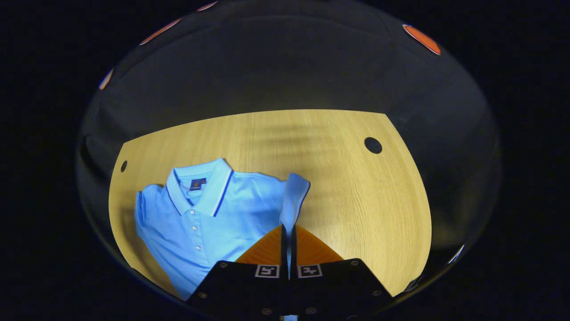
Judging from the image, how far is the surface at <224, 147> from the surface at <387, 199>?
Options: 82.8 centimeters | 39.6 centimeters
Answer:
39.6 centimeters
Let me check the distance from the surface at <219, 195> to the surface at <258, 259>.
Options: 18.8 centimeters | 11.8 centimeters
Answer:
18.8 centimeters
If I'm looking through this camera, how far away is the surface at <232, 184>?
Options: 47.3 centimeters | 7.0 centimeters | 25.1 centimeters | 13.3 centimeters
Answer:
25.1 centimeters
